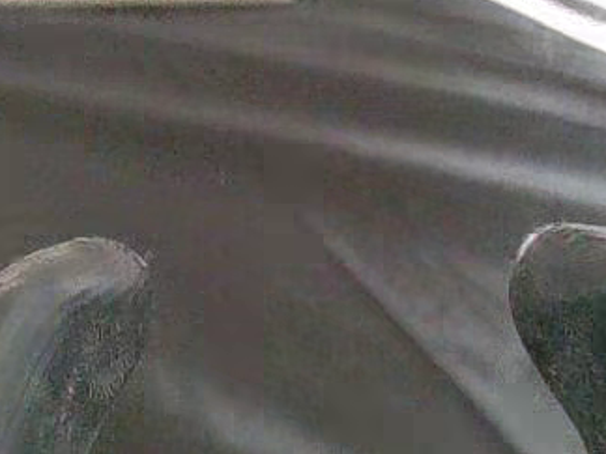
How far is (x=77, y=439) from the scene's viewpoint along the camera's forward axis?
0.251ft

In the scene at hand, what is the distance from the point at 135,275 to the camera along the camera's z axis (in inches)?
3.58

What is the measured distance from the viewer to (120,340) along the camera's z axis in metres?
0.087

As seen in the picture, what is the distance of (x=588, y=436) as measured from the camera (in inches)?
3.30

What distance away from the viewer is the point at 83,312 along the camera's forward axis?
75 mm

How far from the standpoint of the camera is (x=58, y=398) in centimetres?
7.0
